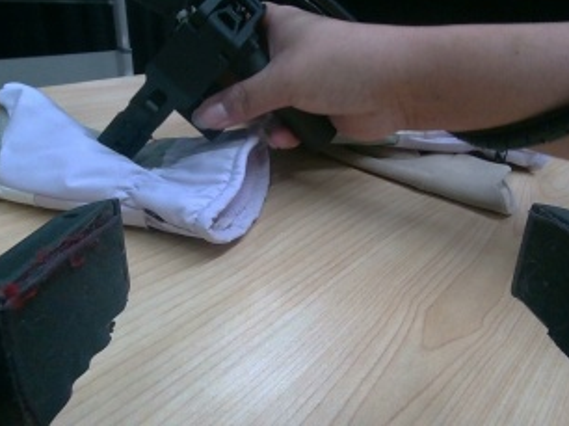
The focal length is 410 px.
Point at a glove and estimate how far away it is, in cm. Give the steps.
Position in the image: (458, 177)
Edge pixels: (344, 145), (509, 191)
Apparent size = √((509 - 344)² + (191 - 145)²) = 171 px
Real size ≈ 12.6 cm
Distance = focal length × real size / apparent size = 410 × 12.6 / 171 = 30.2 cm
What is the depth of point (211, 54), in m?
0.209
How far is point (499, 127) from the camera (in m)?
0.215
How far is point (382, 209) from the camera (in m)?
0.270
